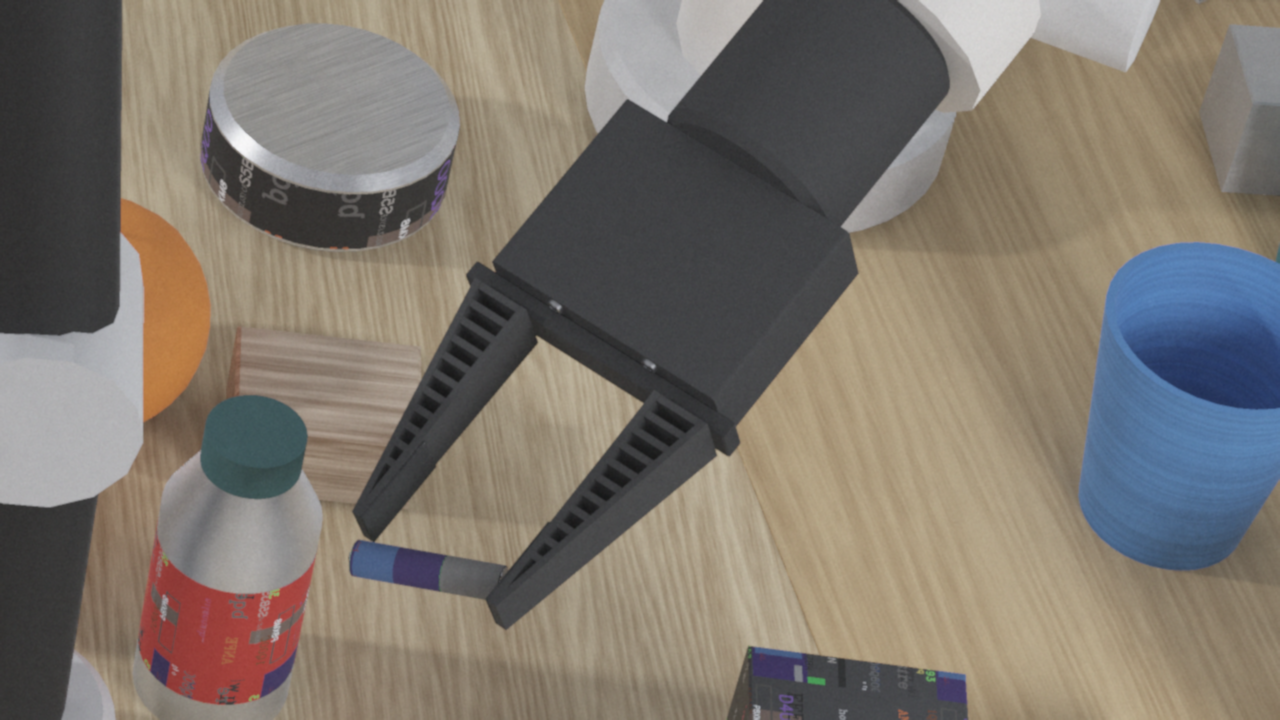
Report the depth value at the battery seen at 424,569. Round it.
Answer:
I'd estimate 4 ft.
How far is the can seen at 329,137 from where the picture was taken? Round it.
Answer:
Looks like 5 ft.
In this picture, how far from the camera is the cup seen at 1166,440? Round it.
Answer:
It's about 5 ft away.
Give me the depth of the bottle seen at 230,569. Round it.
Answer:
Looks like 5 ft.
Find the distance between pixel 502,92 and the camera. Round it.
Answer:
Estimated at 6 ft.
